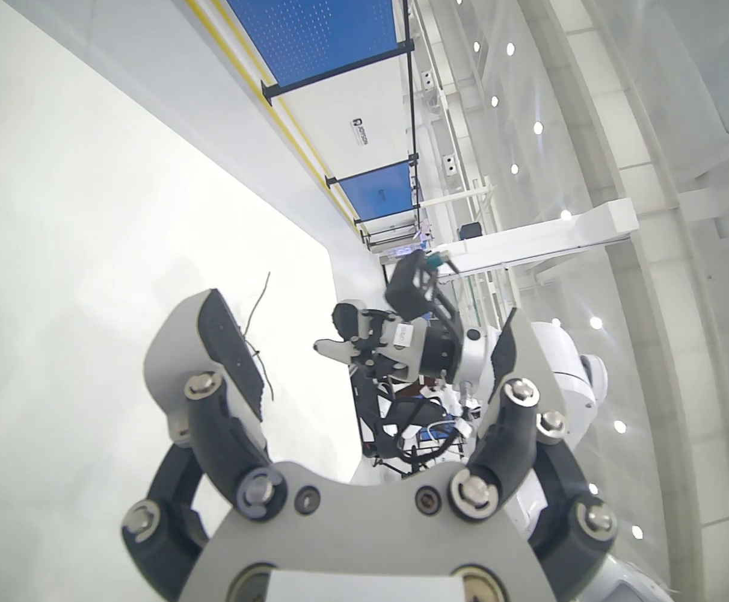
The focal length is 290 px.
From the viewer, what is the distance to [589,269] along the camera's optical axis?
16.101 ft

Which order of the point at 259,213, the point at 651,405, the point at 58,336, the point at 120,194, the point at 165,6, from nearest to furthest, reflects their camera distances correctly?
the point at 58,336 < the point at 120,194 < the point at 259,213 < the point at 165,6 < the point at 651,405

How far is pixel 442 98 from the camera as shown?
5.146 m

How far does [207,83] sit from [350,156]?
2008 millimetres

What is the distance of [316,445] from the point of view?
0.530 meters

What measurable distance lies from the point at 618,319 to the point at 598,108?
3.236 metres

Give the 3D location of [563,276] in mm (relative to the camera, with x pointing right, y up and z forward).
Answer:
(3871, 485, 5434)

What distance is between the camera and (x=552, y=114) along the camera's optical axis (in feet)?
14.074

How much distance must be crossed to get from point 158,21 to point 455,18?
20.576 ft

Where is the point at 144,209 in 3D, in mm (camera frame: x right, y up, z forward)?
(-210, 88, 268)

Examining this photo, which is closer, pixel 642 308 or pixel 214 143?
pixel 214 143

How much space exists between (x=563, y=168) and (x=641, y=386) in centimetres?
370.9

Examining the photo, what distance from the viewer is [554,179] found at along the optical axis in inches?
182.18

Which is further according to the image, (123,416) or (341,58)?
(341,58)

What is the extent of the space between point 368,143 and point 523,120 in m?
3.541

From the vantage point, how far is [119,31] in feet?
2.937

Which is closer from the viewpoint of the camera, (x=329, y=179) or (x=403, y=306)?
(x=403, y=306)

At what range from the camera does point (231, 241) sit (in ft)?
1.320

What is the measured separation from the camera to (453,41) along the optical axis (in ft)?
17.000

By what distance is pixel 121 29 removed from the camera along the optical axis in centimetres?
90.2

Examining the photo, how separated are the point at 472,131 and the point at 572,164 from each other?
6.774 feet

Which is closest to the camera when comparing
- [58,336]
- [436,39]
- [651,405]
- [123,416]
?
[58,336]

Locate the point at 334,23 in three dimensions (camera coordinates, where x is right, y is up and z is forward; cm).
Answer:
(-20.2, 178.9, 174.6)
